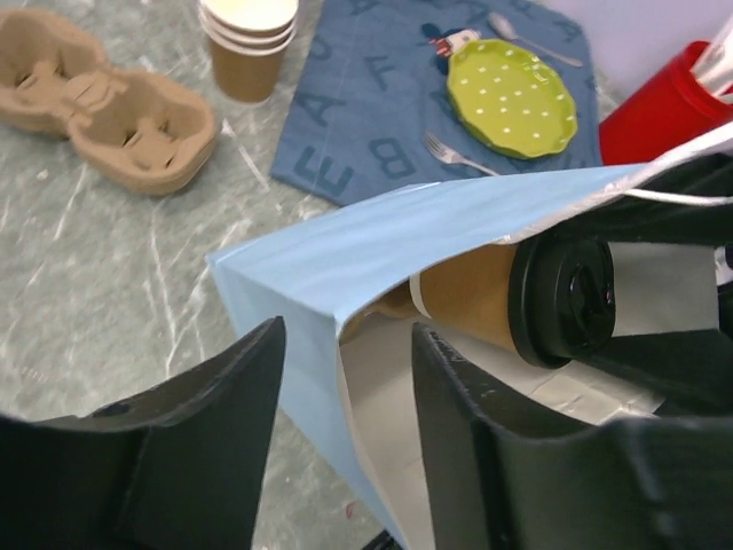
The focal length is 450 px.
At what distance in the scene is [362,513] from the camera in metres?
0.382

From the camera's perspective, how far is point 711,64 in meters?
0.498

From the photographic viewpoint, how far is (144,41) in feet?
1.615

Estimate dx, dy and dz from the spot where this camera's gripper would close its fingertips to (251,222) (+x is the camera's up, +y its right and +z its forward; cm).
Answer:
(7.3, -10.8, 30.1)

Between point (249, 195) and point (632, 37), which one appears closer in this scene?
point (249, 195)

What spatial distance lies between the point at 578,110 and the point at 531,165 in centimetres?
15.2

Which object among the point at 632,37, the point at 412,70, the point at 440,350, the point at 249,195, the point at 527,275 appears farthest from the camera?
the point at 632,37

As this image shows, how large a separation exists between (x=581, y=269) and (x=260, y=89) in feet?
1.255

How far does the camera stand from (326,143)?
1.628ft

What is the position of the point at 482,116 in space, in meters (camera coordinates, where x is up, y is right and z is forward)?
(0.211, 0.154, 0.583)

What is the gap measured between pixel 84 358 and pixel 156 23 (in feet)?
1.256

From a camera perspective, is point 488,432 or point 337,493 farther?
point 337,493

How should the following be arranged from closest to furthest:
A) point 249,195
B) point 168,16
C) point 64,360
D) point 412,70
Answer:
point 64,360 → point 249,195 → point 168,16 → point 412,70

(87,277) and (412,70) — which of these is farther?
(412,70)

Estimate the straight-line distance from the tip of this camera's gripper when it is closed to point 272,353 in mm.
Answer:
31

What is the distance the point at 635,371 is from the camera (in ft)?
0.745

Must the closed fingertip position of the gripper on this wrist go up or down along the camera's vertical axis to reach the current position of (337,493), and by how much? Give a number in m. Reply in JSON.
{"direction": "down", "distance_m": 0.167}

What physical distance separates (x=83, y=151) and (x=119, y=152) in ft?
0.092

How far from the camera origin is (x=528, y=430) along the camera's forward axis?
0.215 feet

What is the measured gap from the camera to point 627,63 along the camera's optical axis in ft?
2.374

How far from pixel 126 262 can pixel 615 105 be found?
2.369 feet

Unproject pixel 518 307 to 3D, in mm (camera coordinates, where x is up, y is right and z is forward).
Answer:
(-15, 76, 222)

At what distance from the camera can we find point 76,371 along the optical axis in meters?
0.360

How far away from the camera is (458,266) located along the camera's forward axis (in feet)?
0.846

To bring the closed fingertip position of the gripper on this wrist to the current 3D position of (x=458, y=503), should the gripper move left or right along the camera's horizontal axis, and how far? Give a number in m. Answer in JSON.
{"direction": "right", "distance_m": 0.021}

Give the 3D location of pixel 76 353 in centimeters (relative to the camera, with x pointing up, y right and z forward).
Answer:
(-6.2, -23.7, 36.5)
